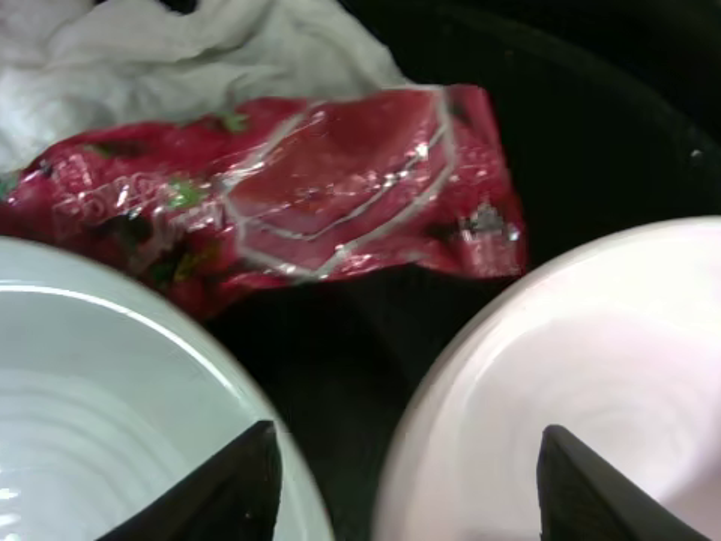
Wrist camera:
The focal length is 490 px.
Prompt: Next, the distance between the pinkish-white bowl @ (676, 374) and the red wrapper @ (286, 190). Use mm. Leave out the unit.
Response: 112

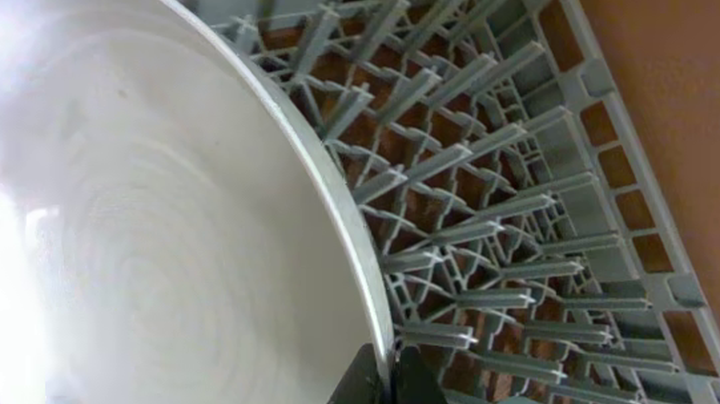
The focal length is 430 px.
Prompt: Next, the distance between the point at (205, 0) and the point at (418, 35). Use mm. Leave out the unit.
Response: 166

